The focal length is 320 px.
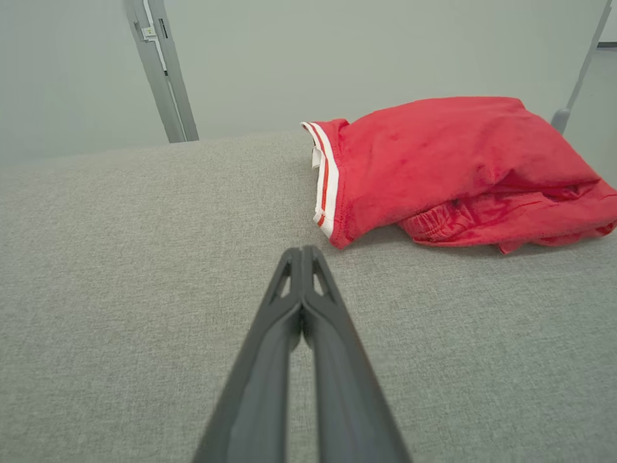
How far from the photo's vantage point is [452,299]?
0.694ft

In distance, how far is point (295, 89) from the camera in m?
0.727

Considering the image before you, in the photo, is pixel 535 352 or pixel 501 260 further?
pixel 501 260

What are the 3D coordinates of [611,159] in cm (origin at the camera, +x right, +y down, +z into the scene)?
(147.7, -35.0, 156.3)

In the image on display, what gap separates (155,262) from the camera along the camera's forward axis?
242 mm

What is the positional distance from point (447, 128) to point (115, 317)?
0.951 ft

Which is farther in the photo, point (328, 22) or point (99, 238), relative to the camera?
point (328, 22)

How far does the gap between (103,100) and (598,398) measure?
88.6 cm

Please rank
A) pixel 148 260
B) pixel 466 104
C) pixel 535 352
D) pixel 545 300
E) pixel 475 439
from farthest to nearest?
1. pixel 466 104
2. pixel 148 260
3. pixel 545 300
4. pixel 535 352
5. pixel 475 439

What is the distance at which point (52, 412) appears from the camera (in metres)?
0.165

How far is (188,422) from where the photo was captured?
0.163 metres

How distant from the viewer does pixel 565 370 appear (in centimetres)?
17.7

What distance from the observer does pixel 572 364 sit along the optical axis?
0.179 metres

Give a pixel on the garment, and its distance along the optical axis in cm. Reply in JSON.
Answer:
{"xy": [458, 168], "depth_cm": 24.1}

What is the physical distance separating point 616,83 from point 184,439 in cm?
324.9

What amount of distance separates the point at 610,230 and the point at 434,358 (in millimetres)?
192

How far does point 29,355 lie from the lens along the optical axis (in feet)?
0.612

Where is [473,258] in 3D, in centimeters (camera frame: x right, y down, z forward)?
(12.1, 2.0, 23.8)
